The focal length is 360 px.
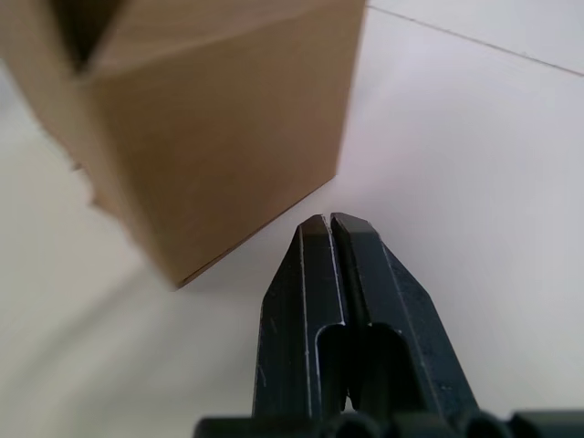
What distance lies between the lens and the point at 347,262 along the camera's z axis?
69 mm

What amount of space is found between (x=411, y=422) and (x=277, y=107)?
0.07m

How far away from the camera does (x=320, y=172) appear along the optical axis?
119mm

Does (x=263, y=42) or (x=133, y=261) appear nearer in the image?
(x=263, y=42)

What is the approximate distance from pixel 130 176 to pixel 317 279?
4.0cm

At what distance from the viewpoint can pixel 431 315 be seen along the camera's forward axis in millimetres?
62

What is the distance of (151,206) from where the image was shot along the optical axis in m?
0.07

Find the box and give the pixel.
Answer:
[218,138]

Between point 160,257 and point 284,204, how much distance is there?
1.67 inches

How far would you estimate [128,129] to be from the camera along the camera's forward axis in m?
0.06

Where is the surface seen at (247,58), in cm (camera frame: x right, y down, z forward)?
(-0.9, -3.1, 6.9)

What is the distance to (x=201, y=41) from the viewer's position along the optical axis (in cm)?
6.2

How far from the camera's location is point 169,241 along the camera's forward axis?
8.6 cm

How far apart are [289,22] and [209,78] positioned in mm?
20

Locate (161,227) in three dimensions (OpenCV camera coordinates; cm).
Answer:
(-3.0, 0.2, 8.1)

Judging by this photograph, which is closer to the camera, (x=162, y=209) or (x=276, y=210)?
(x=162, y=209)

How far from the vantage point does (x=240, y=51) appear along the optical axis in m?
0.07
